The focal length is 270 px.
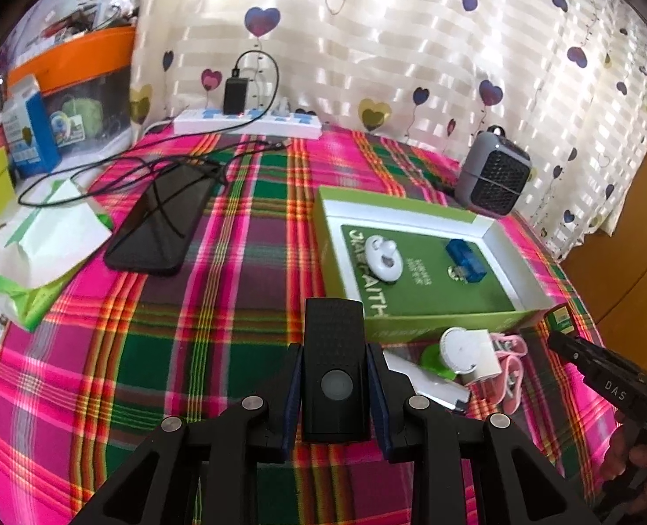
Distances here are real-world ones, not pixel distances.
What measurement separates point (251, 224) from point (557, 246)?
105.8 centimetres

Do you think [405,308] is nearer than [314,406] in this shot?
No

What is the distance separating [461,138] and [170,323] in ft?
2.226

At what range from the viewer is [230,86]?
13.92 inches

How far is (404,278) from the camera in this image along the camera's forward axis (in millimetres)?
232

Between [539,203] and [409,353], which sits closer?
[409,353]

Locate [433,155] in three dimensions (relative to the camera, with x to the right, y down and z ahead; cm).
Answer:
(24.8, -25.0, 55.2)

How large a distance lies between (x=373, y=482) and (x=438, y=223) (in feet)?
0.890

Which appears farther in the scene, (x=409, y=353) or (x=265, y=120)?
(x=265, y=120)

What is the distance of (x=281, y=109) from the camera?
0.417 meters

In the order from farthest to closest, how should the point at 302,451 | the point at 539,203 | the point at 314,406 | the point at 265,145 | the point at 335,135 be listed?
the point at 539,203 → the point at 335,135 → the point at 265,145 → the point at 302,451 → the point at 314,406

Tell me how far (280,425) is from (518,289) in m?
0.309

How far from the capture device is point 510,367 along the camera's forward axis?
0.572 ft

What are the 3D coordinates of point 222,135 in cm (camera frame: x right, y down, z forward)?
(-16.5, -20.9, 38.5)

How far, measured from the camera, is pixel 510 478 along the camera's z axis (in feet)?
0.121

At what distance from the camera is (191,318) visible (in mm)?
165

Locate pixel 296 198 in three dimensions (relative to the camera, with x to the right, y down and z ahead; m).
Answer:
(-0.029, -0.068, 0.281)

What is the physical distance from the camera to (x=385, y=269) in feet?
0.688

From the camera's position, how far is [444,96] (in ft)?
1.527

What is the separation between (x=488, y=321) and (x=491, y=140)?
272 millimetres

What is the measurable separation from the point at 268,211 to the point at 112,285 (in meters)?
0.159

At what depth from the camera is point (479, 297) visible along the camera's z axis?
240mm

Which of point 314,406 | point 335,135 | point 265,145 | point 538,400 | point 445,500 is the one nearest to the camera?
point 445,500
